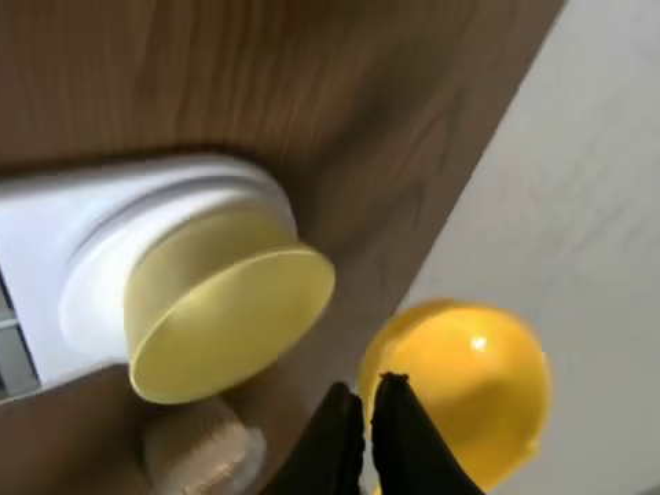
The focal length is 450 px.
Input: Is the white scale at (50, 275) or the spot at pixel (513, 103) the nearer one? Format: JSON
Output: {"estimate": "white scale at (50, 275)"}
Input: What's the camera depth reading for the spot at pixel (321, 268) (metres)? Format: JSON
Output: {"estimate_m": 0.253}
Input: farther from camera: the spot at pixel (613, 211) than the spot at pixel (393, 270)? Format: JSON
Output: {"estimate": false}
